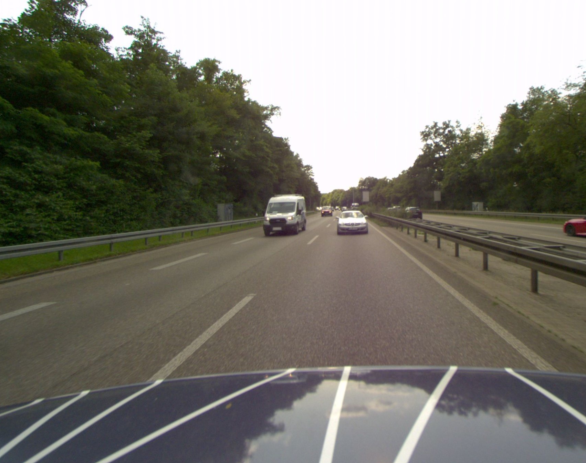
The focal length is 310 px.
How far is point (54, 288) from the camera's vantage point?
8.67 metres

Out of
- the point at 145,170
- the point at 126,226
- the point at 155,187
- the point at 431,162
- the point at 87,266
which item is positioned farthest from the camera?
the point at 431,162

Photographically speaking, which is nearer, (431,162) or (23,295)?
(23,295)

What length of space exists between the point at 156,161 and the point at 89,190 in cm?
436

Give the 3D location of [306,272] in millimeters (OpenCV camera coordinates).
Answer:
(463, 1057, 8368)

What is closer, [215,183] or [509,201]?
[215,183]

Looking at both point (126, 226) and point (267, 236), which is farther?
point (267, 236)

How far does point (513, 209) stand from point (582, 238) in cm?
2316

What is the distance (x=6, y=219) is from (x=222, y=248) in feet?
22.8

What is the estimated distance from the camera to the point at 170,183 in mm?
20887

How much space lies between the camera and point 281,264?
382 inches

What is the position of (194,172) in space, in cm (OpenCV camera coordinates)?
(-834, -529, 2965)

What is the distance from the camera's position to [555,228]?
61.9 feet

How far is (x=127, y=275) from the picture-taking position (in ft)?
32.2

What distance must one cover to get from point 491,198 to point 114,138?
42193 millimetres

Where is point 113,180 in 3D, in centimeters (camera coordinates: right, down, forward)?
(-861, -258, 1730)

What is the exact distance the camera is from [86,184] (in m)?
15.6

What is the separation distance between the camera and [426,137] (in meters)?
66.3

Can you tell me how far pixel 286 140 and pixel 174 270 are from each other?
3692 cm

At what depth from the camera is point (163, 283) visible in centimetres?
835

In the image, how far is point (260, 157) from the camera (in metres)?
34.2

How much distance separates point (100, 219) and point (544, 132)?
94.3 feet

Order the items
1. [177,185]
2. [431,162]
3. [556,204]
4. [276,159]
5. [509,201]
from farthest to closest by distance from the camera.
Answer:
1. [431,162]
2. [276,159]
3. [509,201]
4. [556,204]
5. [177,185]
